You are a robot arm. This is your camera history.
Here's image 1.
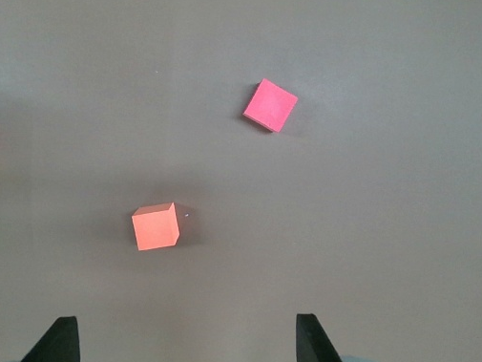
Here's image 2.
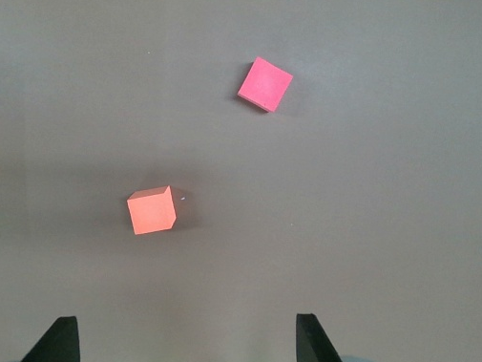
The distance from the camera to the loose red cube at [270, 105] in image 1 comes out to 56.2 centimetres.
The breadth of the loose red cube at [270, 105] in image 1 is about 6.4 centimetres.
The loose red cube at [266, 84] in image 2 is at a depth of 54.9 centimetres.
